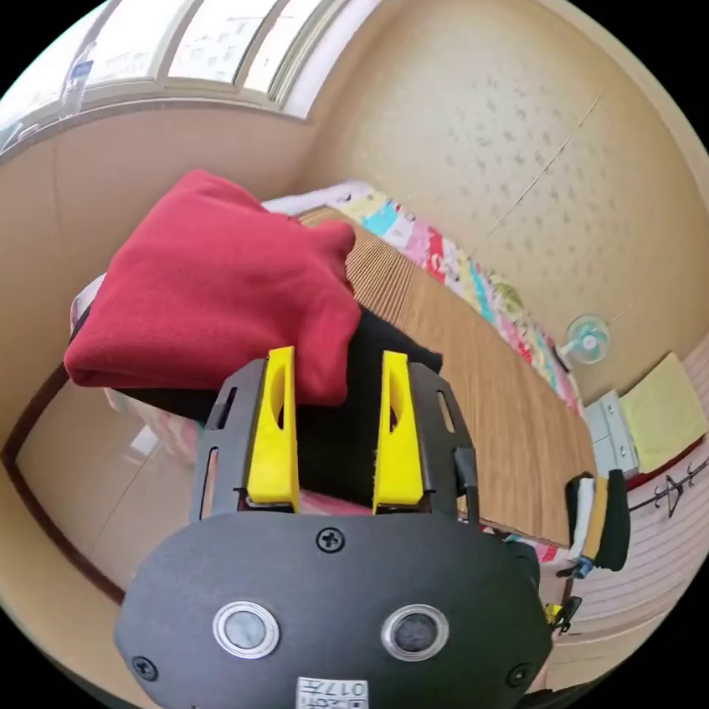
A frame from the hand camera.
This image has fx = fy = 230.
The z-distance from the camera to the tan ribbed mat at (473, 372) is 960 mm.
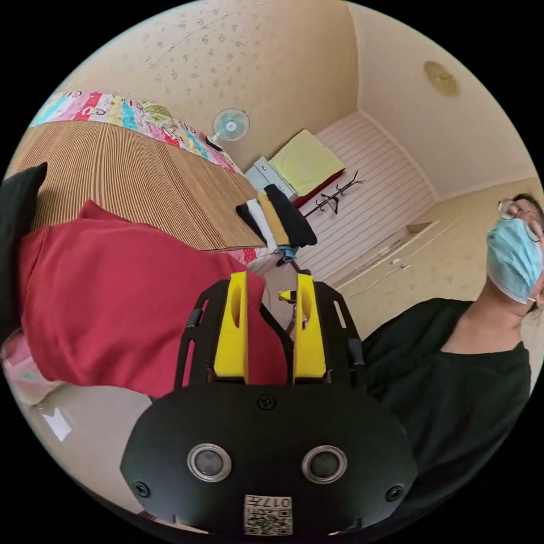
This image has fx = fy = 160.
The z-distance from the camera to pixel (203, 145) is 1539 mm.
